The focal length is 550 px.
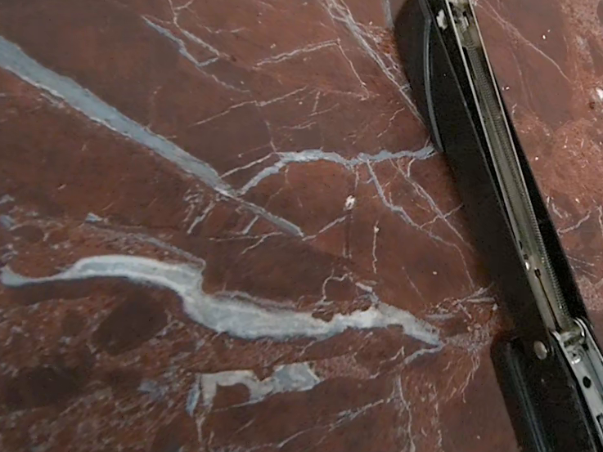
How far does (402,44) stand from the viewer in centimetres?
22.3

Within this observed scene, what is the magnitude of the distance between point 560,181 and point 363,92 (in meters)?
0.10

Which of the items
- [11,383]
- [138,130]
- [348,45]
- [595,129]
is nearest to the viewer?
[11,383]

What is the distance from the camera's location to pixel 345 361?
185mm

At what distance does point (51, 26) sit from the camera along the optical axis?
0.19 m

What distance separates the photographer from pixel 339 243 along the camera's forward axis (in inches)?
7.70

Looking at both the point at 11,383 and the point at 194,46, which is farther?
the point at 194,46

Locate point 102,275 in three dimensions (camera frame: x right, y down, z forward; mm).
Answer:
(-50, 11, 174)

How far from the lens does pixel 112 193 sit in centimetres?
18.1

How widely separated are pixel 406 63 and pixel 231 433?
14.1cm

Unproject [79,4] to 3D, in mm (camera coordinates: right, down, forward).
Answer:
(-65, -66, 194)

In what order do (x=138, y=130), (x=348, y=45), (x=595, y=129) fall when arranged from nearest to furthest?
(x=138, y=130) → (x=348, y=45) → (x=595, y=129)

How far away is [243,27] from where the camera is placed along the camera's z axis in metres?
0.21

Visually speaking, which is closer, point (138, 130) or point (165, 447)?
point (165, 447)

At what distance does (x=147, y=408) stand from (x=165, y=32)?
0.11 m

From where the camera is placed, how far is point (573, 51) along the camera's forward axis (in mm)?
263

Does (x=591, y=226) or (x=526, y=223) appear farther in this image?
(x=591, y=226)

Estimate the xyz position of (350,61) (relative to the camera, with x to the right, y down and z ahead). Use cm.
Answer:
(2.0, -6.1, 21.7)

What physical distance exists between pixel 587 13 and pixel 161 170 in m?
0.24

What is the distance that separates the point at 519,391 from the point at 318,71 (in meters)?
0.13

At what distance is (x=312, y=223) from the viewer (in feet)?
0.64

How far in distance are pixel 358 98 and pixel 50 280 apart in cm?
11.2

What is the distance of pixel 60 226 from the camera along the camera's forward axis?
0.17 meters
